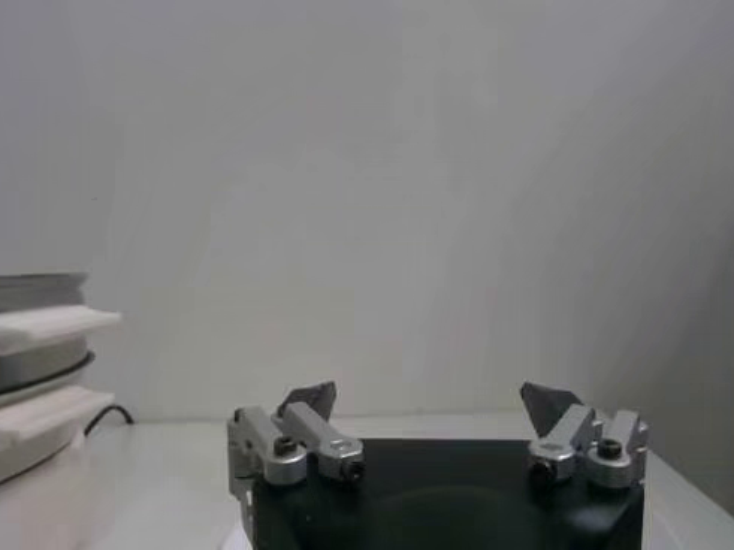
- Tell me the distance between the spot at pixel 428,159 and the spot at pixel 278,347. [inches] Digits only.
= 13.4
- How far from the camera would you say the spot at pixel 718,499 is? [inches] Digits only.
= 27.3
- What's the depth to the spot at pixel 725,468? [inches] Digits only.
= 27.0
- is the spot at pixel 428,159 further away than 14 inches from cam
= yes
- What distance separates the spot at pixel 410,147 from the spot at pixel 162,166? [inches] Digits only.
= 13.7
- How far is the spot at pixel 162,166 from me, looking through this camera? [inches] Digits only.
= 27.8
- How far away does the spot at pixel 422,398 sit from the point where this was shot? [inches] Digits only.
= 27.6
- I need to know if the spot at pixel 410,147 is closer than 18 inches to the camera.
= no
